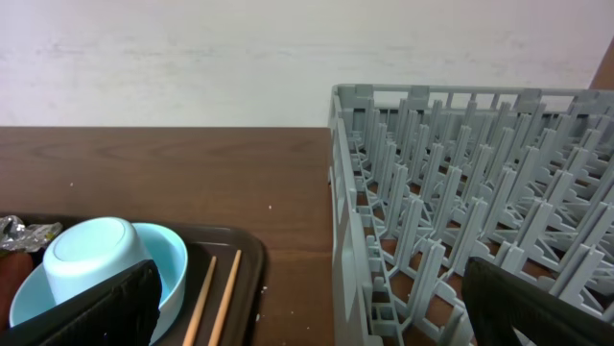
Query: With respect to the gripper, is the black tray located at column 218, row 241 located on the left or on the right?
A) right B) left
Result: B) left
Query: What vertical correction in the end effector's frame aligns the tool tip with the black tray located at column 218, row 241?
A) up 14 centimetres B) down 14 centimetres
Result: B) down 14 centimetres
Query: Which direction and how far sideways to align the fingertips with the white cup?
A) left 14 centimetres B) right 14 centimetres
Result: A) left 14 centimetres
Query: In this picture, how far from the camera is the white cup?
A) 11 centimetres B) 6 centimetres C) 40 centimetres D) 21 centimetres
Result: D) 21 centimetres
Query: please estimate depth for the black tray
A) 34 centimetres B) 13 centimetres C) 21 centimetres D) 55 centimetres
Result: A) 34 centimetres
